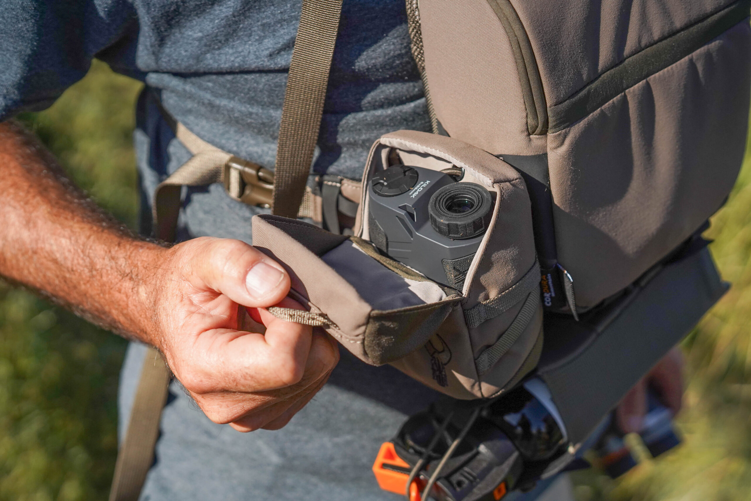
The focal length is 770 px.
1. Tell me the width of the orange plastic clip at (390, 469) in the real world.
Close to 0.021 m.
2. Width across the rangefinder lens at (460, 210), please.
I'd estimate 0.031 m.
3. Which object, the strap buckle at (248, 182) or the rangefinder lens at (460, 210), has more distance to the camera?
My answer is the strap buckle.
